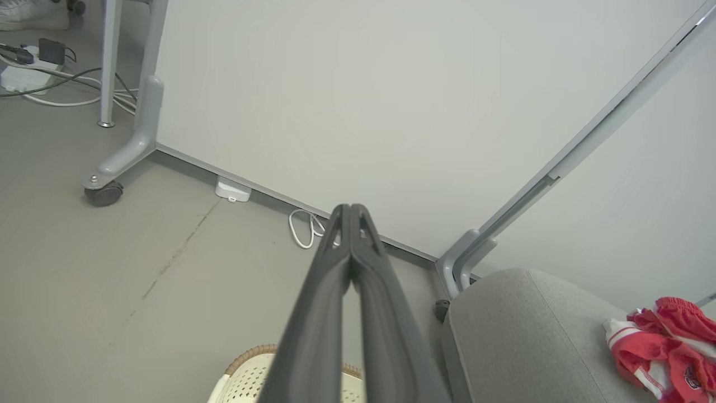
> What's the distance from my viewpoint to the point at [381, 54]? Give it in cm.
~58.2 cm
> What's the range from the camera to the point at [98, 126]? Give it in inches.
~28.8 in
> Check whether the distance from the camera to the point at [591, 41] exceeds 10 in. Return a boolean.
true
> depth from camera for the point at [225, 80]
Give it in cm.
~60.8 cm
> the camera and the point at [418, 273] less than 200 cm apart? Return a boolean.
true
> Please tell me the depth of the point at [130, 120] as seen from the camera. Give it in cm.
~81.4 cm
